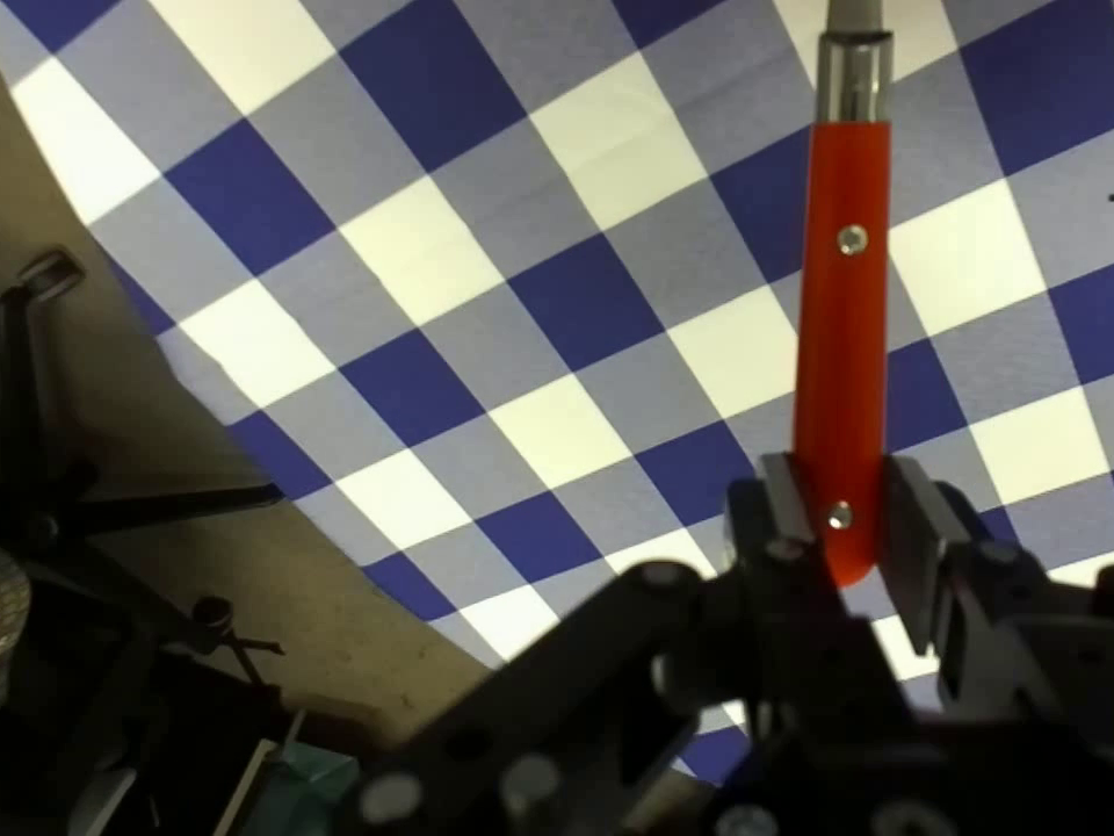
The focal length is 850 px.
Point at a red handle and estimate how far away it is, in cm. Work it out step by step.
Position in the image: (841, 329)
Edge pixels: (799, 352), (885, 354)
Size in pixels = sqrt((885 - 799)**2 + (354 - 352)**2) = 86 px
True size ~ 1.6 cm
Depth = focal length * true size / size in pixels = 850 * 1.6 / 86 = 15.8 cm
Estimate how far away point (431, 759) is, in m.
0.086
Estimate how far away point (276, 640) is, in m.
1.584
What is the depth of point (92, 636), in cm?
114.7
